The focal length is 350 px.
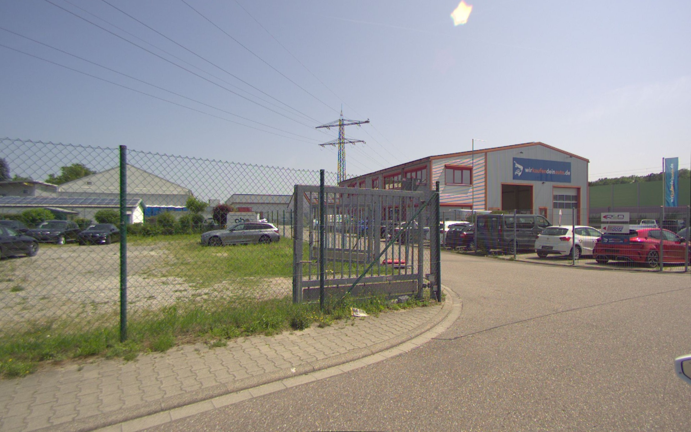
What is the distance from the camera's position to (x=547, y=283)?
8.27m

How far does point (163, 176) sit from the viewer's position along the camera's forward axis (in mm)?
64774

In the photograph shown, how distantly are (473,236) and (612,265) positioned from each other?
644 cm

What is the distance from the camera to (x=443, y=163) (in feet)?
102

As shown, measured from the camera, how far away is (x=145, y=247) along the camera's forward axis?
19228mm

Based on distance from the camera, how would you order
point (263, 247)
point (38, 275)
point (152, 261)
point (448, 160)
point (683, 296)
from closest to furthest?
1. point (683, 296)
2. point (38, 275)
3. point (152, 261)
4. point (263, 247)
5. point (448, 160)

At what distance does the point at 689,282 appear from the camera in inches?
337

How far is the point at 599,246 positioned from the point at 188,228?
29.4 metres

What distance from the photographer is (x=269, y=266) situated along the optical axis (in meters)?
11.8

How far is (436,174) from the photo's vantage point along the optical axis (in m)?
30.9

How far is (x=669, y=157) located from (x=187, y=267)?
47.8 metres

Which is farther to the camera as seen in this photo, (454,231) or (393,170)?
(393,170)

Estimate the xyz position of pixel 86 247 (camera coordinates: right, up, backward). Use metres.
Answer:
(-14.46, -1.53, -19.55)

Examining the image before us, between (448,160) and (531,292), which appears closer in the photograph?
(531,292)

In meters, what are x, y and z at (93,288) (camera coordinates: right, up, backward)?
(-6.22, -1.63, -8.66)

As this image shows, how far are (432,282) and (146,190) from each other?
225ft

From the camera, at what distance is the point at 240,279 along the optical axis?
953cm

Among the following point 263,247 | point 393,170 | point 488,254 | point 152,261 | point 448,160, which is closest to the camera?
point 152,261

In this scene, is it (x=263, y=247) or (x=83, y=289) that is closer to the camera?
(x=83, y=289)

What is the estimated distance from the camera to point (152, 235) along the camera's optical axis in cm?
2874

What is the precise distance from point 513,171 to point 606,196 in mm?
36776

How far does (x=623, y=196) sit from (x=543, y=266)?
193ft

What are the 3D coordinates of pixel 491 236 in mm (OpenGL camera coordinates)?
(6973, -829, -17186)
